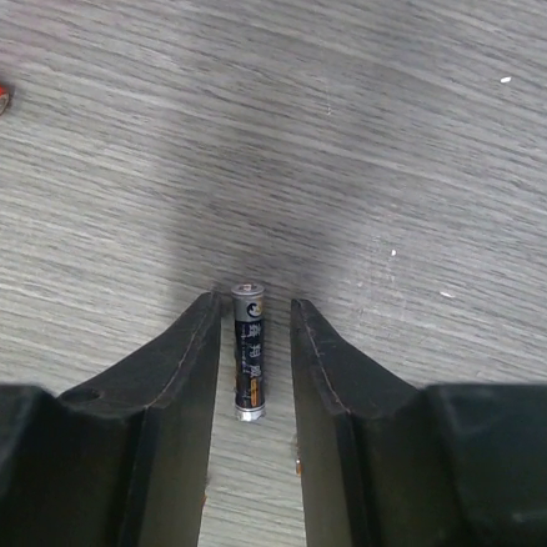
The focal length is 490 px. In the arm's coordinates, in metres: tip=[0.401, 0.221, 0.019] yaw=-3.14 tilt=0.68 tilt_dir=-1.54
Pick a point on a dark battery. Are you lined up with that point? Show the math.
Dark battery: at (249, 294)
Going straight down, the gripper lands at: (253, 305)
Error right in the picture ≈ -0.002 m
Error up in the picture ≈ 0.004 m
Picture right, in the arm's axes = (cos(yaw), sin(yaw)) = (cos(-3.14), sin(-3.14)) = (-1.000, -0.002)
Picture up, in the arm's axes = (-sin(yaw), cos(yaw)) = (0.002, -1.000)
Move = error right * picture right + error up * picture up = -0.002 * (-1.000, -0.002) + 0.004 * (0.002, -1.000) = (0.002, -0.004) m
Goal = tip + move = (0.401, 0.221) + (0.002, -0.004) = (0.403, 0.217) m
Distance to move = sqrt(0.002^2 + (-0.004)^2) = 0.004 m
Lined up (within 0.02 m)? 0.004 < 0.02, so yes
